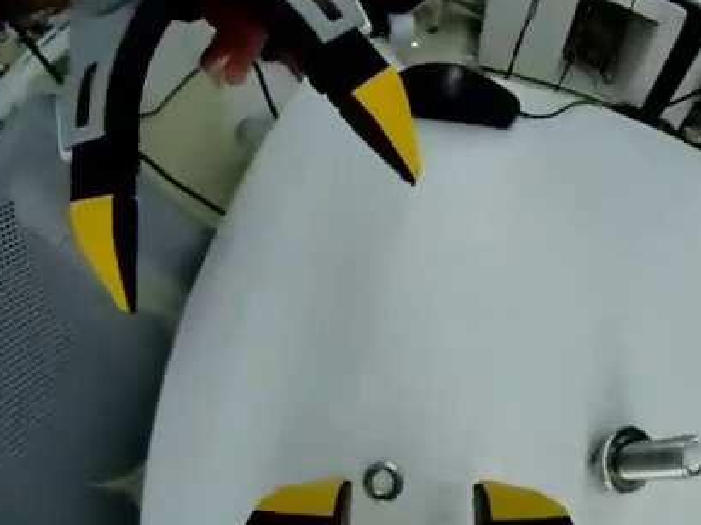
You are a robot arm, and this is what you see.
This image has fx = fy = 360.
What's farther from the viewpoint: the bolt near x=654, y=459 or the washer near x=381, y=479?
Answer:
The washer.
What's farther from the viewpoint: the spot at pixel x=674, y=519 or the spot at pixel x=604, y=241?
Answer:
The spot at pixel x=604, y=241.
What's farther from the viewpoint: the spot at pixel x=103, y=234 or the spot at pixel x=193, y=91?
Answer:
The spot at pixel x=193, y=91.
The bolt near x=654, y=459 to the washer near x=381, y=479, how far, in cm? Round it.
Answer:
13 cm.
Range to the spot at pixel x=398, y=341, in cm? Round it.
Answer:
18 cm.
